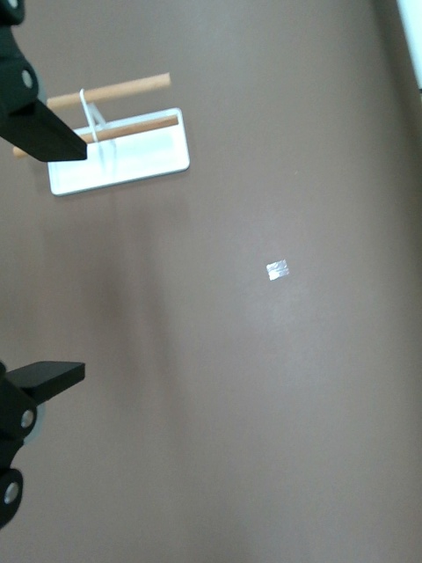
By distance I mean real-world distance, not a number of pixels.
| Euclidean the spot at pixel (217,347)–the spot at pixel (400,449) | 12.1 inches |
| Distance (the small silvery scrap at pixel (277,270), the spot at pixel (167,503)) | 15.6 inches |
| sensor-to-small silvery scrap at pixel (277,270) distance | 21.0 inches |
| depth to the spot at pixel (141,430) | 20.9 inches |
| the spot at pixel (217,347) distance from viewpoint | 20.9 inches |
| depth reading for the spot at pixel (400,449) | 19.7 inches |
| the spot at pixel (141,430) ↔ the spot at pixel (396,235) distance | 19.7 inches |
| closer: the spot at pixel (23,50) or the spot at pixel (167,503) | the spot at pixel (167,503) |
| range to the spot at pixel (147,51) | 22.9 inches |
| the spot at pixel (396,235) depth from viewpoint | 20.6 inches |
